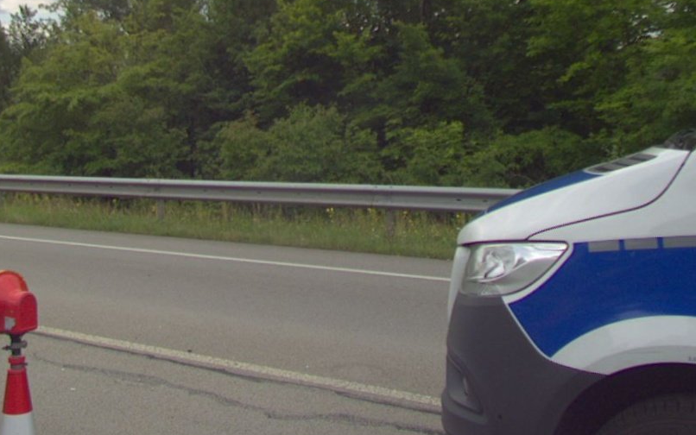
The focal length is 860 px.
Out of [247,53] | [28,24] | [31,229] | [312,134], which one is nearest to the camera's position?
[31,229]

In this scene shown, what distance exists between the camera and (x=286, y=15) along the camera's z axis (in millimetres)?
19231

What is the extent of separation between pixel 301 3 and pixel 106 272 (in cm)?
1144

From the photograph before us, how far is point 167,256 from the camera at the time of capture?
34.8 feet

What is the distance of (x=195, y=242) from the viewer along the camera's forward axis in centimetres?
1200

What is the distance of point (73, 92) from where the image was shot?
19946mm

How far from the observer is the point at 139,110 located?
725 inches

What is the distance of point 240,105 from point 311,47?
2.72m

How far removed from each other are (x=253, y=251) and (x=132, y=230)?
9.01 feet

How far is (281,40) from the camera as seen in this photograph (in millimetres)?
19543

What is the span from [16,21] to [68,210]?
64642 mm

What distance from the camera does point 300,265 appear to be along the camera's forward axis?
10.0 m

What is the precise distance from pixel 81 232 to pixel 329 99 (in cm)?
792

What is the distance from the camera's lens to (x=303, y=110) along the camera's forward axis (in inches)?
670

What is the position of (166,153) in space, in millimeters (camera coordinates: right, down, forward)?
(-4114, -1398, 19290)

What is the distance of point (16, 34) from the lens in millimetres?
74010

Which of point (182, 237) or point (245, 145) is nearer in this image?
point (182, 237)

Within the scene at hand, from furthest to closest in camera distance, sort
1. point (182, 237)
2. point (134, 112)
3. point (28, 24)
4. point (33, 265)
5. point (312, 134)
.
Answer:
point (28, 24) > point (134, 112) > point (312, 134) > point (182, 237) > point (33, 265)

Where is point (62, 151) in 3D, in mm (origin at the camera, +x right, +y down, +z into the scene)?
(-8110, -1789, 23712)

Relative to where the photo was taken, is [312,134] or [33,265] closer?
[33,265]

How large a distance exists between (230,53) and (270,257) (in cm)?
1112

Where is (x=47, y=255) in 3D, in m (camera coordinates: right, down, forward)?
(-3.87, 0.50, 10.82)
